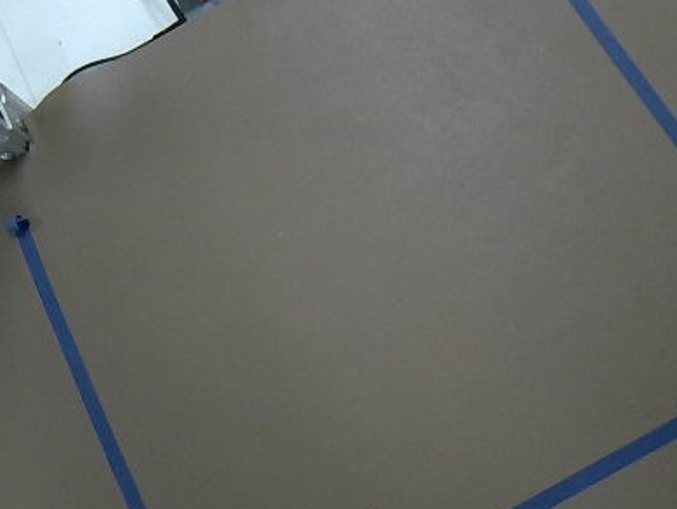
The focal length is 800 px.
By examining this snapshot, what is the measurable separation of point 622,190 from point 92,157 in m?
0.352

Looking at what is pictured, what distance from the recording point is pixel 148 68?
0.578m

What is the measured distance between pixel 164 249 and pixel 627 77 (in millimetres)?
315

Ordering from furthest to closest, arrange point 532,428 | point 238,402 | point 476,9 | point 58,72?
point 58,72
point 476,9
point 238,402
point 532,428

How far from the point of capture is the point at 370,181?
0.517 meters

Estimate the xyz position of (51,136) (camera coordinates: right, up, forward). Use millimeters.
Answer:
(-203, 83, 577)

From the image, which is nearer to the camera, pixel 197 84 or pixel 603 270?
pixel 603 270

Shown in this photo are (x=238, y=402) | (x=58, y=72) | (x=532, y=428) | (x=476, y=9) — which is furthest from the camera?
(x=58, y=72)

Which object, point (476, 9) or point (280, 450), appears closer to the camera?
point (280, 450)

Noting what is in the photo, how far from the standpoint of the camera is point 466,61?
20.77 inches

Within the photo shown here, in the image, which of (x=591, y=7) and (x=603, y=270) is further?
(x=591, y=7)

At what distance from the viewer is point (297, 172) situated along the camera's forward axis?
20.85 inches

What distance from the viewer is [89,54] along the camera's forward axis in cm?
71.7

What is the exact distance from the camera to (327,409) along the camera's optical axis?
0.478 m

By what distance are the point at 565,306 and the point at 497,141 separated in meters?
0.114

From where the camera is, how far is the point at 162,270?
52.9cm

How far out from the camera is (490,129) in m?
0.510

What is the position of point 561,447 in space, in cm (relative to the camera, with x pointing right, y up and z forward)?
(12.5, -10.8, 44.3)

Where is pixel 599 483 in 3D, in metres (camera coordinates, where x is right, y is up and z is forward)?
(0.144, -0.126, 0.434)

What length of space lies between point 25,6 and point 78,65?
3.52 inches

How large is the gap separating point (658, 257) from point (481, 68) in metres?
0.165

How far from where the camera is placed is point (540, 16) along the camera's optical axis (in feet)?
1.726

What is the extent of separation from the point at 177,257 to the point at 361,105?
6.20 inches
